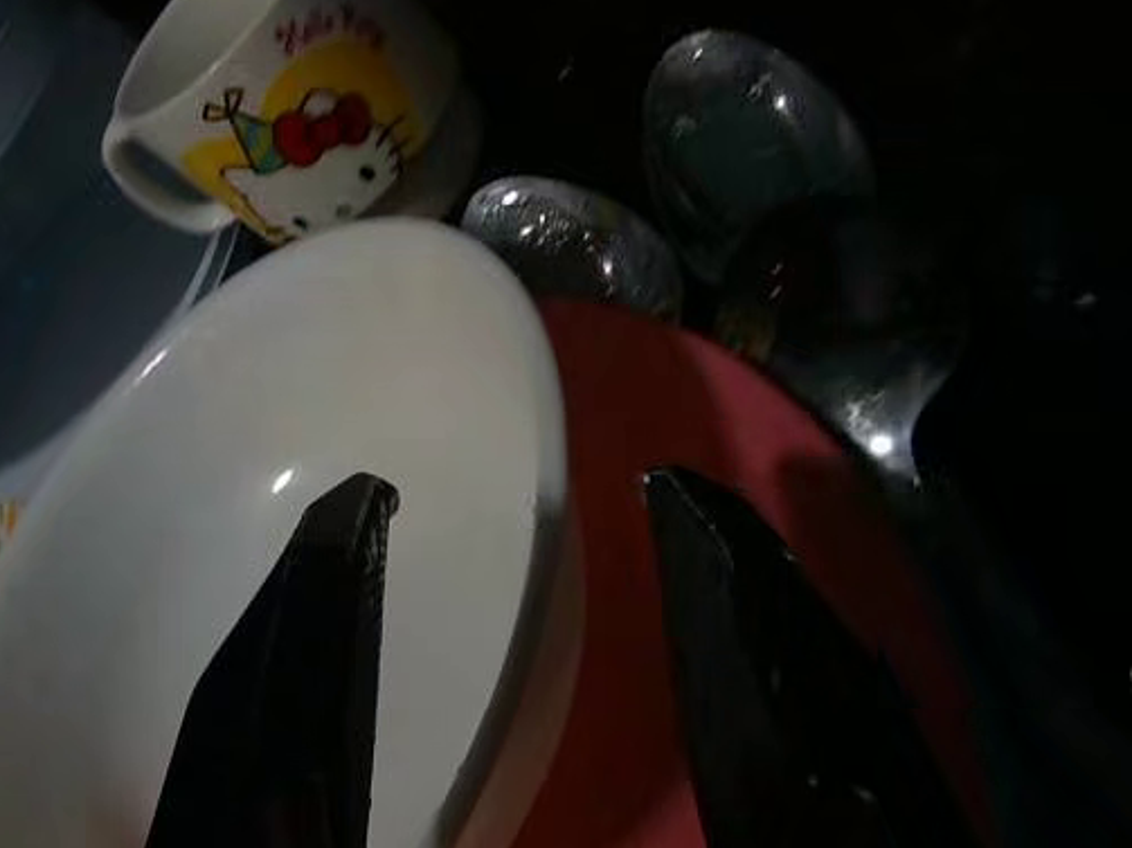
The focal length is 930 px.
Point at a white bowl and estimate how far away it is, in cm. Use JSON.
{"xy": [383, 349], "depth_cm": 18.5}
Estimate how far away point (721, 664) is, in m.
0.077
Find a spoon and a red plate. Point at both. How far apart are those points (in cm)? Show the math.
Spoon: pixel (748, 136), depth ~ 19.1 cm
Red plate: pixel (608, 846), depth ~ 12.1 cm
Difference across the image ~ 11.9 cm
Depth difference = 19.1 - 12.1 = 7.0 cm
Distance = sqrt(difference across the image**2 + depth difference**2) = sqrt(11.9**2 + 7.0**2) = 13.8 cm
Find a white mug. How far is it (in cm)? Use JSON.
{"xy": [293, 79], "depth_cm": 23.2}
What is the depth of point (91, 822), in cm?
17.7
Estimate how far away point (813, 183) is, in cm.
18.1
